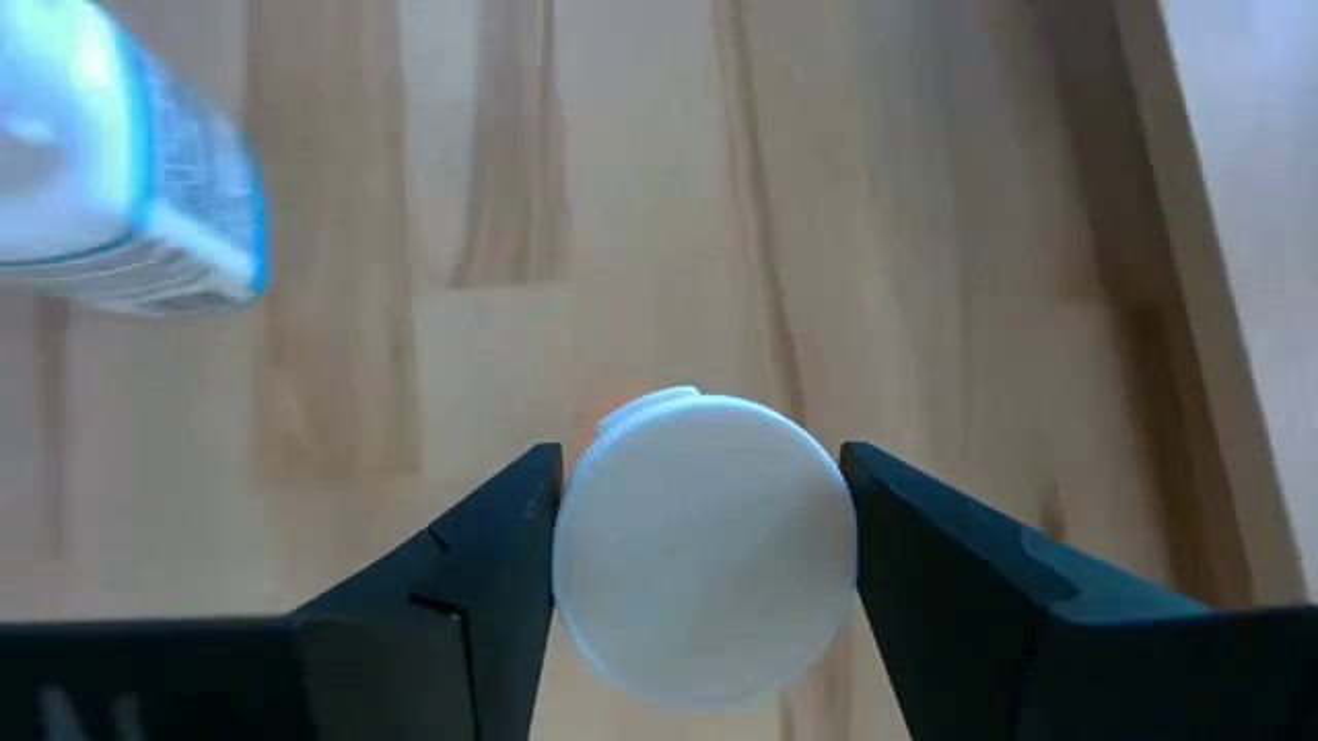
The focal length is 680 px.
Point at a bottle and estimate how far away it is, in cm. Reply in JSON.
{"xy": [130, 175], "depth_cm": 12.7}
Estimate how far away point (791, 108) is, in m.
0.187
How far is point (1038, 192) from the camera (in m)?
0.192
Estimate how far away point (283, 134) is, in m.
0.172
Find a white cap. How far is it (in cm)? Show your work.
Location: (707, 515)
Edge pixels: (558, 518), (853, 586)
Apparent size = sqrt((853 - 558)**2 + (586 - 518)**2) = 303 px
Actual size ~ 4.1 cm
Depth = focal length * actual size / apparent size = 680 * 4.1 / 303 = 9.2 cm
